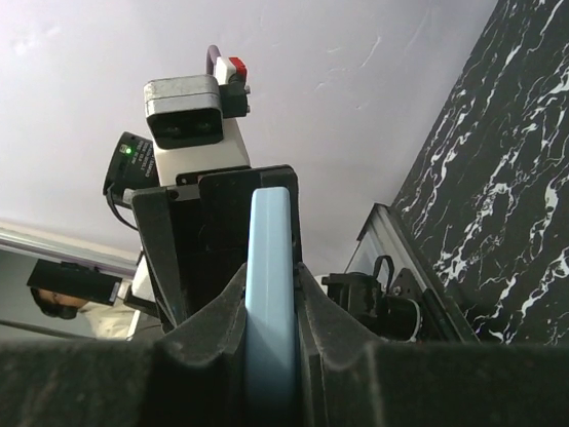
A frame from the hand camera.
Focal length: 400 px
Need depth of the point at <212, 258> from the camera. [inches]
Answer:
10.0 inches
what is distance of the point at <149, 34> to the camera
[inches]
Answer:
26.4 inches
Camera-to-point at <381, 406> range, in inches?
Answer:
1.4 inches
Judge whether the point at <1, 286> lies more than 60 inches away from the camera. Write 1 for yes and 0 for no.
Answer:
1
Which object, the point at <215, 348> or the point at <288, 293>, has more distance to the camera?
Answer:
The point at <288, 293>
depth of the point at <182, 333>
[inches]
Answer:
3.3 inches
How much distance lies between the point at <149, 34> and the point at <381, 406>, point to point, in inches?
Answer:
29.5 inches
